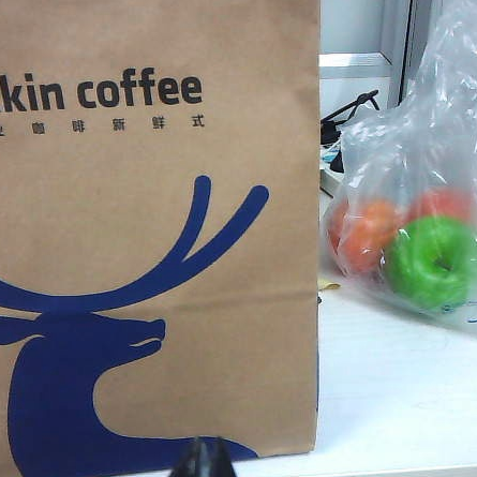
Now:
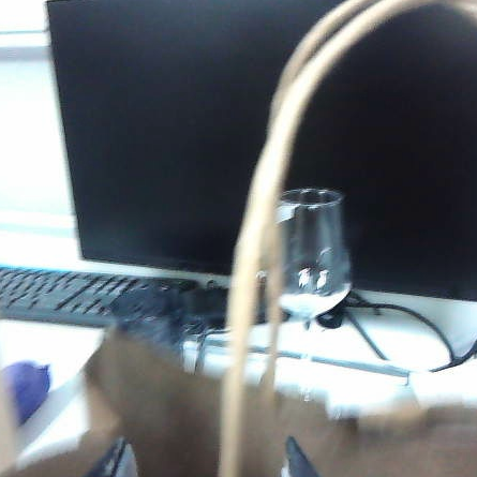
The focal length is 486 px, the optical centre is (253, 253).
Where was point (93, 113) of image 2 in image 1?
out of view
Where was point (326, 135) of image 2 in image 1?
out of view
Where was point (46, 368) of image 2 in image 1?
out of view
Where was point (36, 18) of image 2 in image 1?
out of view
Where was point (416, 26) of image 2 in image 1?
out of view
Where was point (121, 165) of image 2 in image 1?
out of view
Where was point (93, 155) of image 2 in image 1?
out of view
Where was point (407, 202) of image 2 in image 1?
out of view
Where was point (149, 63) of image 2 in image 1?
out of view
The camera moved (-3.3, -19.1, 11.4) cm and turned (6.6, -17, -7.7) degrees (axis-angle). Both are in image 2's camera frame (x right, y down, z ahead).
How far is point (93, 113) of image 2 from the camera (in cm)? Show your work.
Same point in image 1: out of view, so can't triangulate
Depth ≈ 56.7 cm
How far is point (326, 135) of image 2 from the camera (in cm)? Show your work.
Same point in image 1: out of view, so can't triangulate
Depth ≈ 50.2 cm
